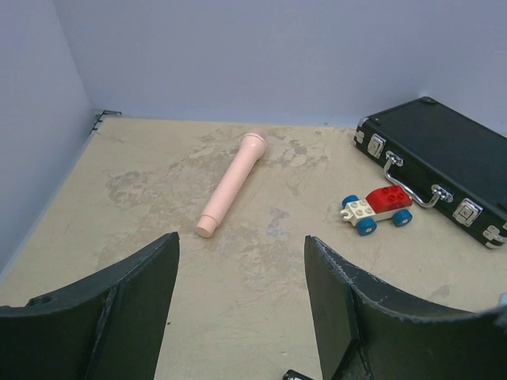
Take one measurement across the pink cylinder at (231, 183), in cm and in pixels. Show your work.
Actual span ≈ 3.2 cm
Endpoints: (222, 178), (240, 188)
Span in pixels = sqrt((240 - 222)^2 + (188 - 178)^2) = 21 px
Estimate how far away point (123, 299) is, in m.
0.085
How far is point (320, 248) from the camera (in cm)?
12.2
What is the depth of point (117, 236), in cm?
43.5
